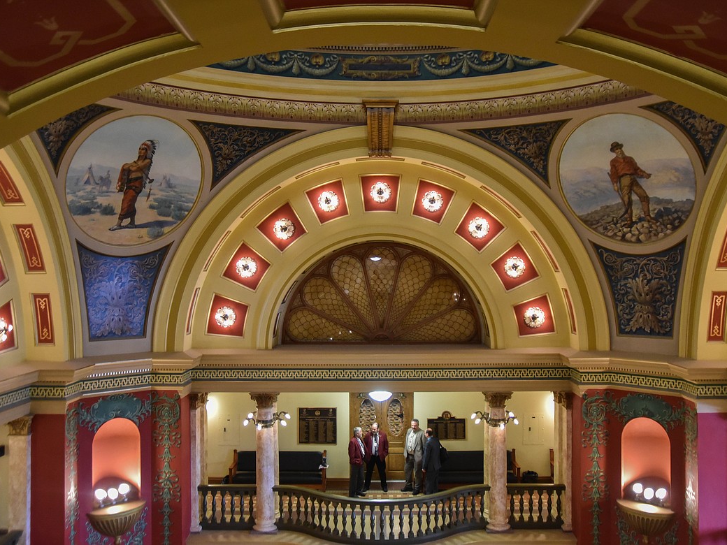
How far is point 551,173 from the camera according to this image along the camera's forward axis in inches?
484

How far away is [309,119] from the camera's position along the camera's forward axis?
12.3 metres

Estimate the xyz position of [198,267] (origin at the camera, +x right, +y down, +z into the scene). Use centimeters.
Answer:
(-330, -10, 1327)

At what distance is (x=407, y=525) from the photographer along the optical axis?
14499 mm

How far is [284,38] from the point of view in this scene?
14.2ft

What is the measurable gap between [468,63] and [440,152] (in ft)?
5.95

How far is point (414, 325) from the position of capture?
1557cm

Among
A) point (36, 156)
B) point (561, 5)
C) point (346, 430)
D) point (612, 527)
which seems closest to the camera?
point (561, 5)

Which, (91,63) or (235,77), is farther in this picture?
(235,77)

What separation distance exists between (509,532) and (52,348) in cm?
966

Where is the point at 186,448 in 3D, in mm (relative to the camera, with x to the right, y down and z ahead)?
(-3594, 3582, 13450)

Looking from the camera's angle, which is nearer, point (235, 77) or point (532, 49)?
point (532, 49)

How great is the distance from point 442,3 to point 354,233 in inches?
406

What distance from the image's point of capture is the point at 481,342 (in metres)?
15.4

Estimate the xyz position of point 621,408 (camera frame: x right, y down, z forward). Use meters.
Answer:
(4.99, 2.63, 12.67)

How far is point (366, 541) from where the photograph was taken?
44.5 ft

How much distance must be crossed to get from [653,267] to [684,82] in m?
8.67

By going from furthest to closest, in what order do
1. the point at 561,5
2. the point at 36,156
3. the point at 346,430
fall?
1. the point at 346,430
2. the point at 36,156
3. the point at 561,5

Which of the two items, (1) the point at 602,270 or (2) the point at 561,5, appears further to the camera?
(1) the point at 602,270

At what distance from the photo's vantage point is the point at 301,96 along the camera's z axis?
12010 mm

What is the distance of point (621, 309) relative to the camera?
503 inches

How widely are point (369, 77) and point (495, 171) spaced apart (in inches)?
119

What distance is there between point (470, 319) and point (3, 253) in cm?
969
